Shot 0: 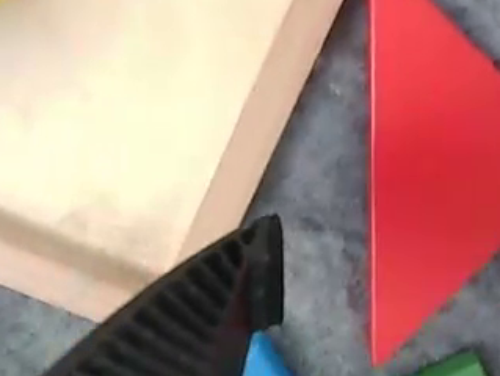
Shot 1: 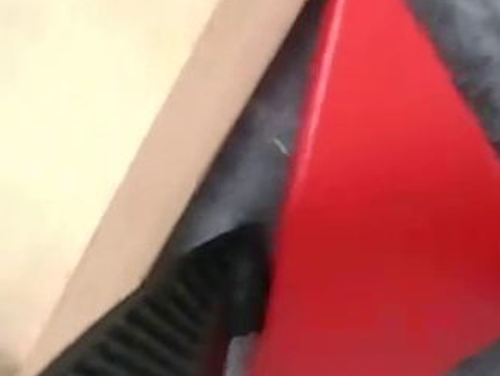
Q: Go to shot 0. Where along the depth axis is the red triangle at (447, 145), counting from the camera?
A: Its depth is about 6.0 in.
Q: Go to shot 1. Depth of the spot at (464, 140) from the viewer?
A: Looks like 3.9 in.
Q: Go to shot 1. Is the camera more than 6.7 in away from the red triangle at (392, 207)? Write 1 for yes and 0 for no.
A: 0
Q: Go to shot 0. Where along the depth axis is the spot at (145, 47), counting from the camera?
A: The spot at (145, 47) sits about 6.4 in away.
